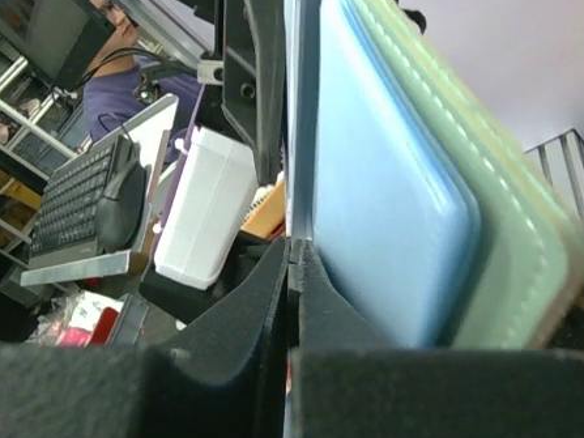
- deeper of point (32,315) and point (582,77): Point (32,315).
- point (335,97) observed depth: 11.7 cm.
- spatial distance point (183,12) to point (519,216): 65.8 cm.
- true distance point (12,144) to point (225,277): 415.3 cm.
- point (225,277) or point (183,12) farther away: Point (183,12).
